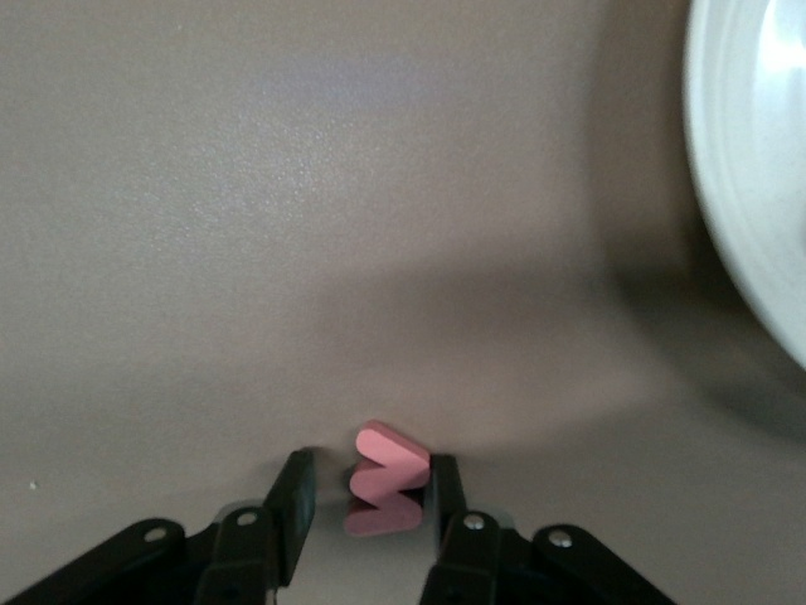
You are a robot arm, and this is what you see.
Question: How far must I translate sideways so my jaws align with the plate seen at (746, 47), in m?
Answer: 0.095 right

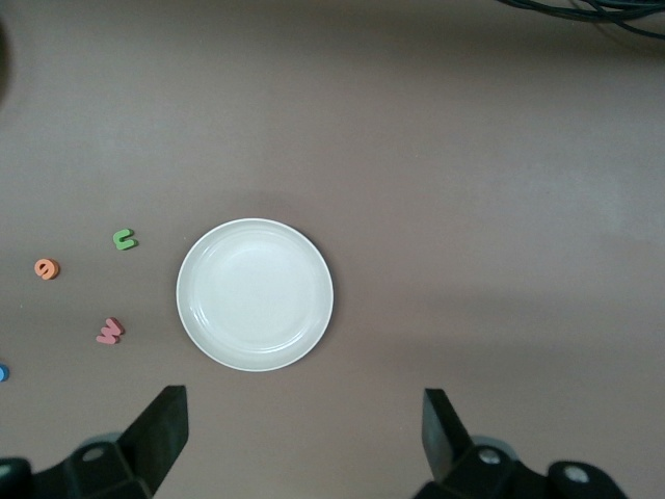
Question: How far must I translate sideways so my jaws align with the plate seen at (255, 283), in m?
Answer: 0.091 left

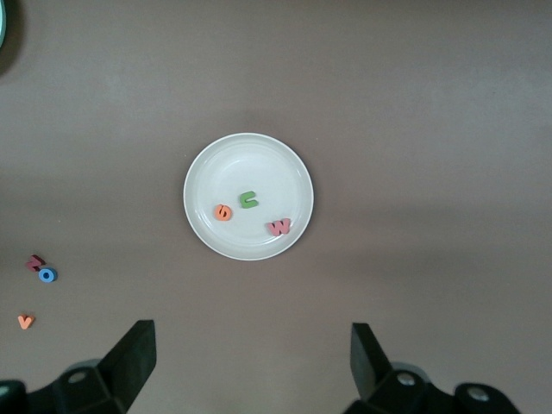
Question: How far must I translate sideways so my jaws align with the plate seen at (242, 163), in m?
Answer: 0.041 left

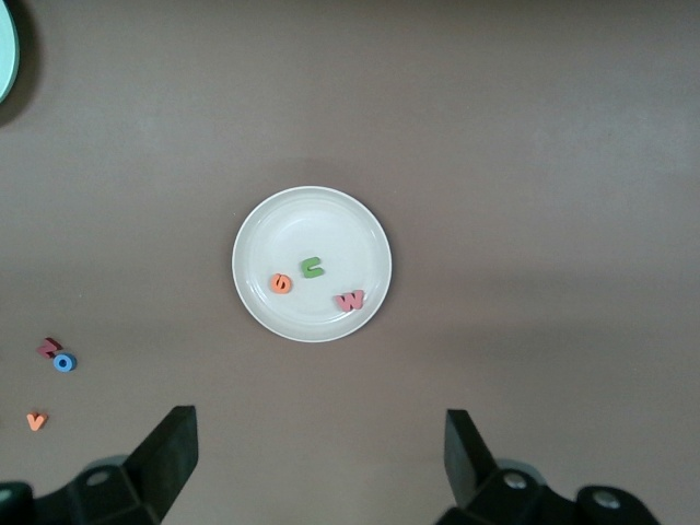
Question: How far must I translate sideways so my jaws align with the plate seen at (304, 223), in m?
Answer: 0.047 left

